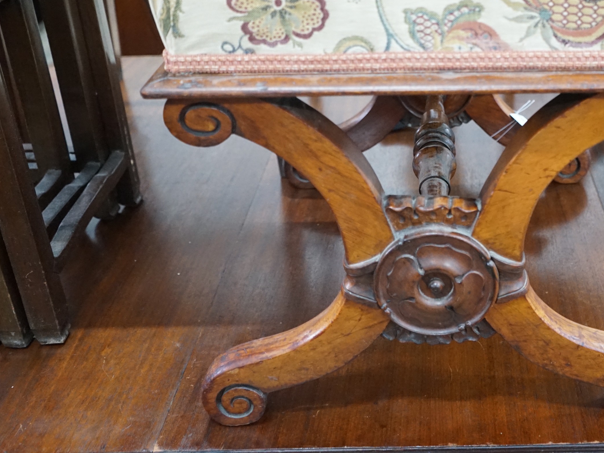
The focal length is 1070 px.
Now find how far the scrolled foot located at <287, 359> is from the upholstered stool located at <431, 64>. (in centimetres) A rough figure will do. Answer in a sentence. As the crow flies, the upholstered stool located at <431, 64> to the scrolled foot located at <287, 359> is 33 centimetres.
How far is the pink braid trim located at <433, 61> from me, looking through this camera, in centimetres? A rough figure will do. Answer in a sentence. From the viewpoint of this photo, the pink braid trim located at <433, 61> is 85 centimetres away.
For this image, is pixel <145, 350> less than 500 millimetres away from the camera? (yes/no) no
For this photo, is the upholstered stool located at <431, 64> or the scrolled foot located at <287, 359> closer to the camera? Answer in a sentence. Between the upholstered stool located at <431, 64> and the scrolled foot located at <287, 359>, the one that comes first in depth is the upholstered stool.
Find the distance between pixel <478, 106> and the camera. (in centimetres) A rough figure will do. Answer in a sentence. The estimated depth of pixel <478, 106> from the camera is 140 centimetres.
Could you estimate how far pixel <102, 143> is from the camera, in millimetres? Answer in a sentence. Measured from the camera, pixel <102, 143> is 1320 millimetres away.
